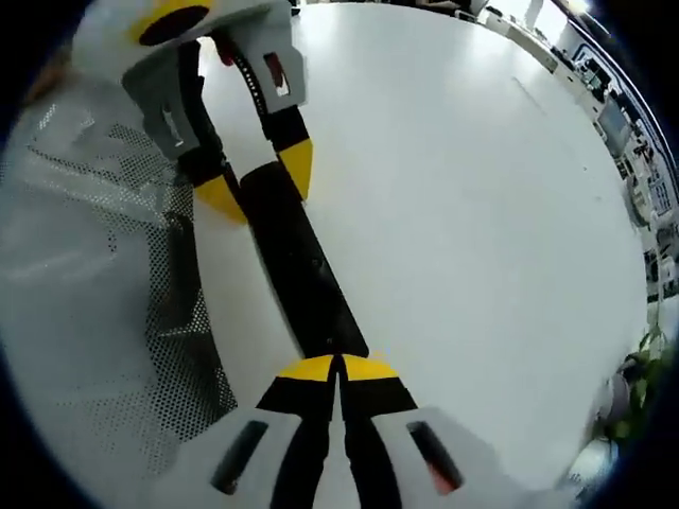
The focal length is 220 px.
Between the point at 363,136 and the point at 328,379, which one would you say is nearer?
the point at 328,379

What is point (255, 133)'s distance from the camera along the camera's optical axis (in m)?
0.174

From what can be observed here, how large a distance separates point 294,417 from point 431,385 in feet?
0.385

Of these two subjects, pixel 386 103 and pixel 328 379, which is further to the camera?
pixel 386 103

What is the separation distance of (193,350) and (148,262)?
0.080 m

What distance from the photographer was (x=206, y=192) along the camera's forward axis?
4.44 inches

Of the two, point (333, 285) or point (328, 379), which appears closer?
point (328, 379)

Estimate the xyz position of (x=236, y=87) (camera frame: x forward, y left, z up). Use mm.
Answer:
(195, 124, 204)

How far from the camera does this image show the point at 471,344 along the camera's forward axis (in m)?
0.134

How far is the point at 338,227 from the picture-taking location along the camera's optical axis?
15.3cm

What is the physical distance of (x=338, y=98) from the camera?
0.184m

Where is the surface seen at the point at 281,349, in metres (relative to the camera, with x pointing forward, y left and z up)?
(0.135, 0.037, -0.063)

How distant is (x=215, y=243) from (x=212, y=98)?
0.200m

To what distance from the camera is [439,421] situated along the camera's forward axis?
4.7cm

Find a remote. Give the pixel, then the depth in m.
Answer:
(300, 262), 0.132 m

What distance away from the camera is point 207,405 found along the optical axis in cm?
12.1

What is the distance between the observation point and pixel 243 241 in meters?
0.151

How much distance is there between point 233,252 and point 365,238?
9.4 cm
